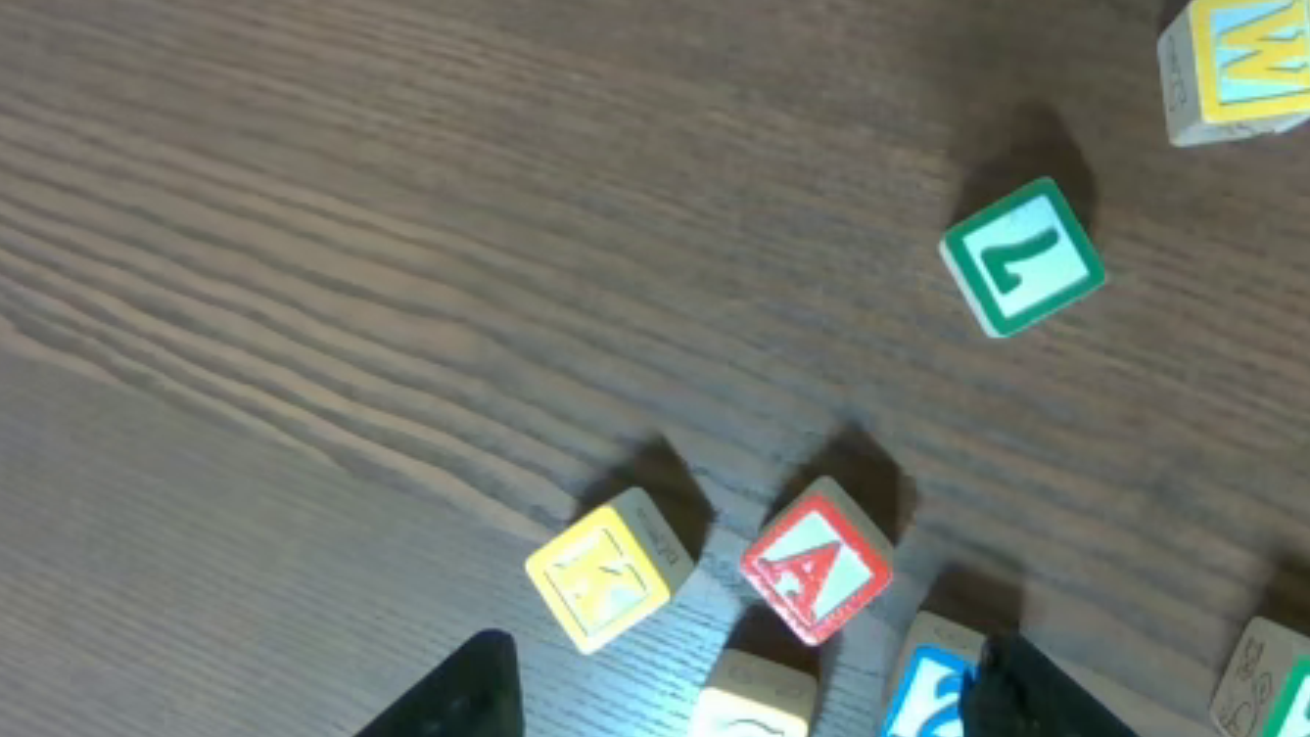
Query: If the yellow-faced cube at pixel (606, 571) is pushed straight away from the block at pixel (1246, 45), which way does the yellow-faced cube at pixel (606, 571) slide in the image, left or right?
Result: left
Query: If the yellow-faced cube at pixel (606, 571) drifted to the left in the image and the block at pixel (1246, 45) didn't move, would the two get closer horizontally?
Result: no
